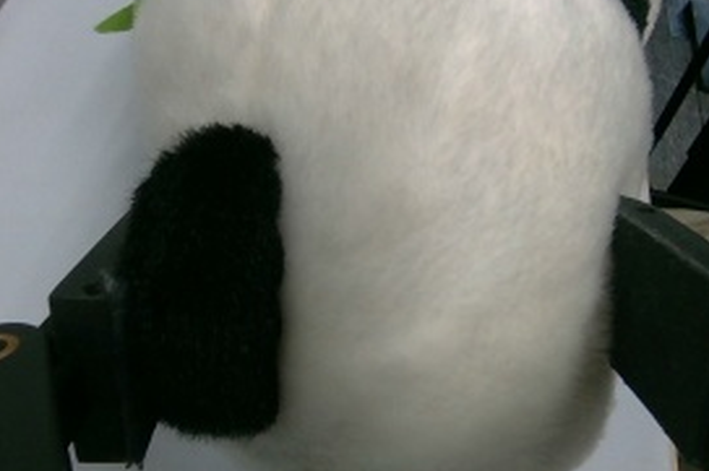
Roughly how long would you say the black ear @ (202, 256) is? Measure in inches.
1.5
